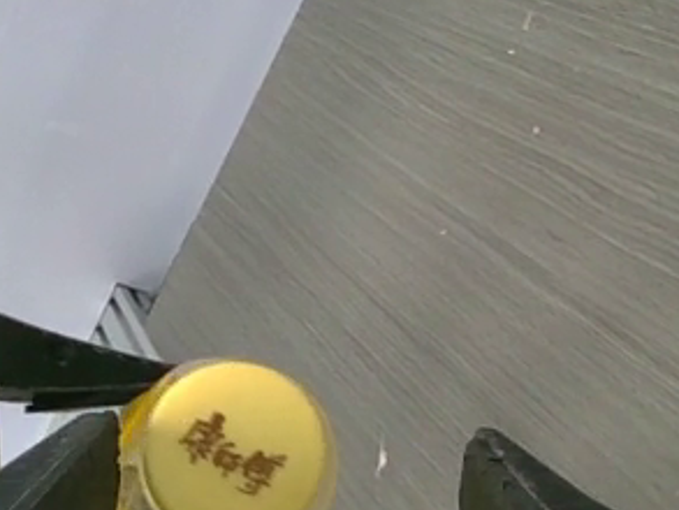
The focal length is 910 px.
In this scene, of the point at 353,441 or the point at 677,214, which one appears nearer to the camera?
the point at 677,214

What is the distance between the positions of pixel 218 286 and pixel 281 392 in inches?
20.78

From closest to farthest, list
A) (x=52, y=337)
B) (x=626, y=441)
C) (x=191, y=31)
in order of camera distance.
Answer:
1. (x=52, y=337)
2. (x=626, y=441)
3. (x=191, y=31)

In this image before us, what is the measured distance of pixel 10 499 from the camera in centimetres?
10.1

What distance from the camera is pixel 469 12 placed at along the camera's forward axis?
0.531 metres

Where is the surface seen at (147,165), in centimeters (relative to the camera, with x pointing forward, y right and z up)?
(77.1, -16.3, 7.5)

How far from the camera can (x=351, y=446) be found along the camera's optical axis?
49.9 cm

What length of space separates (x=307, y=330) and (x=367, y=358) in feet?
0.218

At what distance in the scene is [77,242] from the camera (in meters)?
0.776

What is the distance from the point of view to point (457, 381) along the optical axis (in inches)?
17.83

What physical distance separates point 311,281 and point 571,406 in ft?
0.729

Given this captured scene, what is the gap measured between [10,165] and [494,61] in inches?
16.21

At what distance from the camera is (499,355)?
17.16 inches

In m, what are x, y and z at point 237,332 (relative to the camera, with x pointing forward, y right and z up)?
(0.631, -0.072, -0.055)

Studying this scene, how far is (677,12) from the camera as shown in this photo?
1.367 feet

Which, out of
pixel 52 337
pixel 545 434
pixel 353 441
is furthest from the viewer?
pixel 353 441

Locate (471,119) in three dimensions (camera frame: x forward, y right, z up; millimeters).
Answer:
(504, 71, 73)

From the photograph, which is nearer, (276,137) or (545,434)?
(545,434)

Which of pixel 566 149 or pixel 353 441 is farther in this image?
pixel 353 441

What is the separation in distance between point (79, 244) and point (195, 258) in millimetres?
133

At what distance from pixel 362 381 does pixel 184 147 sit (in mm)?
346

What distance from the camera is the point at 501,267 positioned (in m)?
0.452

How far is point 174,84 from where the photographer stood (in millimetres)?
750
